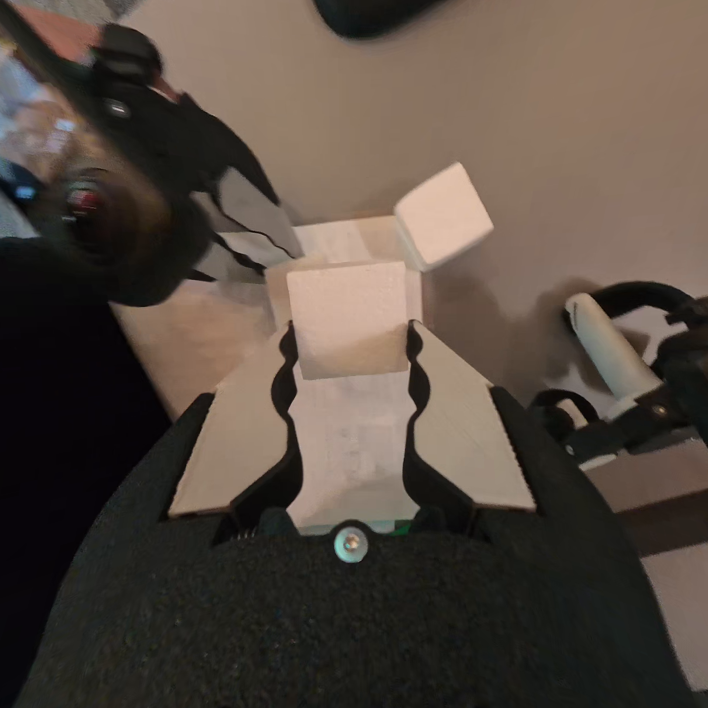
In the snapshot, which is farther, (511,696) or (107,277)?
(107,277)

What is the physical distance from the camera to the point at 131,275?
3.63 inches

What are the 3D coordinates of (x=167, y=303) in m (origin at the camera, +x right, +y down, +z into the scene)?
(-0.173, -0.047, 0.275)

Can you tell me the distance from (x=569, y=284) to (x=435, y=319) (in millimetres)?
107

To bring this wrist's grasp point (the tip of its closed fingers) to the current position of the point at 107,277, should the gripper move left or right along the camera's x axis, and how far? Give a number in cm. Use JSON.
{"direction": "left", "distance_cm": 7.5}

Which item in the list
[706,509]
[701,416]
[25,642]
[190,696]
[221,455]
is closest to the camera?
[190,696]

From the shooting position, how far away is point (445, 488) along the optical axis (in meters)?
0.065

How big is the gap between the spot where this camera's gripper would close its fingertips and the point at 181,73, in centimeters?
28.8

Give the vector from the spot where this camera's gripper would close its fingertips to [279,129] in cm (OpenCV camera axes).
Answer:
(-6.3, -17.5, 9.8)

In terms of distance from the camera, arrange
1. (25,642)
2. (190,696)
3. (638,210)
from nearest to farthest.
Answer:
(190,696) < (25,642) < (638,210)

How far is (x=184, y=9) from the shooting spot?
0.245 m

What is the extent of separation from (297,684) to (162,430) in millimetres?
305

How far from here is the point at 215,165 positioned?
0.161 metres

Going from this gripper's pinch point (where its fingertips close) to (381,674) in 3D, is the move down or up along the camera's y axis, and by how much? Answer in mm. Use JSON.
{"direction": "down", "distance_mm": 56}

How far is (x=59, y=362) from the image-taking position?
9.12 inches

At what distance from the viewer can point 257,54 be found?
0.243 m

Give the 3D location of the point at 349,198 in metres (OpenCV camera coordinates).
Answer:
(-0.004, -0.131, 0.252)

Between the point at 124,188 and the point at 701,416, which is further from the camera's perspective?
the point at 701,416

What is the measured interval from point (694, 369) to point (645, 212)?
16.3 cm

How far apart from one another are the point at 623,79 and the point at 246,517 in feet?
1.134

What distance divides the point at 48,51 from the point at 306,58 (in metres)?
0.213

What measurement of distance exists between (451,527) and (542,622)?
2.4 cm

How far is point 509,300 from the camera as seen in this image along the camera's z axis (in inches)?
9.70

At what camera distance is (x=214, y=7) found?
0.242 metres

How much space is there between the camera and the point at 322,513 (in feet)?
0.988

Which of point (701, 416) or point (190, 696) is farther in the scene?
point (701, 416)

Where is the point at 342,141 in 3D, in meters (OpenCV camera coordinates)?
(-0.010, -0.175, 0.245)
